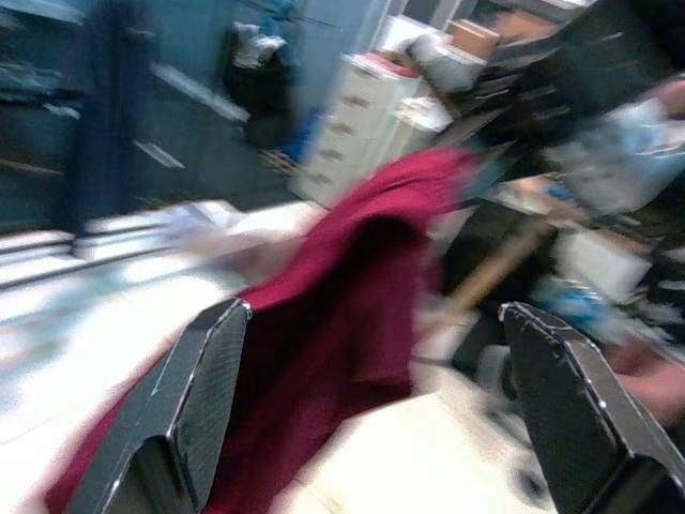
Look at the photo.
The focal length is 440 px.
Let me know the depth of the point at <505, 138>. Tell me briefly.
186mm, roughly.
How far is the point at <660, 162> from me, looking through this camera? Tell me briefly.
223mm from the camera.
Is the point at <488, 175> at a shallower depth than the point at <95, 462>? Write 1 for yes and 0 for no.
0
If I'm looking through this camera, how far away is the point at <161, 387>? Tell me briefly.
It's 74mm away.
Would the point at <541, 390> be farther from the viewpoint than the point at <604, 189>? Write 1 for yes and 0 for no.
0
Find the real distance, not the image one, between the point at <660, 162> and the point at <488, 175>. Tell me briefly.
Around 107mm, point to point.
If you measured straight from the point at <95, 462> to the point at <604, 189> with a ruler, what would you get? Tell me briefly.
~216mm
